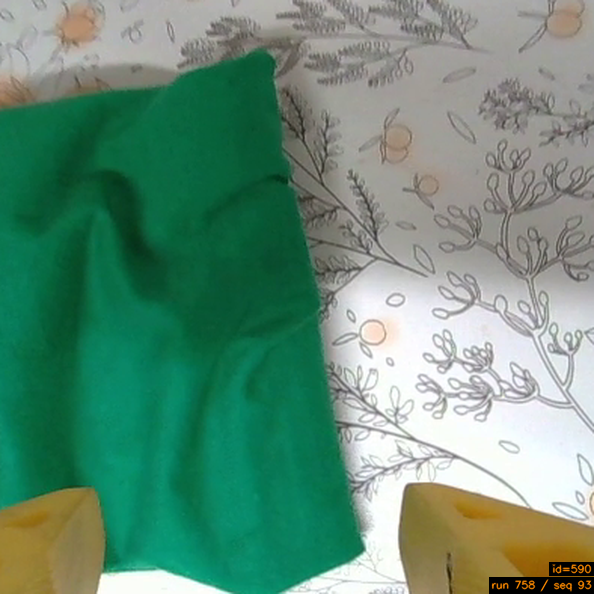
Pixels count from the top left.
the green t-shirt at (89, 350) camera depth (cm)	20.4
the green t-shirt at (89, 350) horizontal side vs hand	left
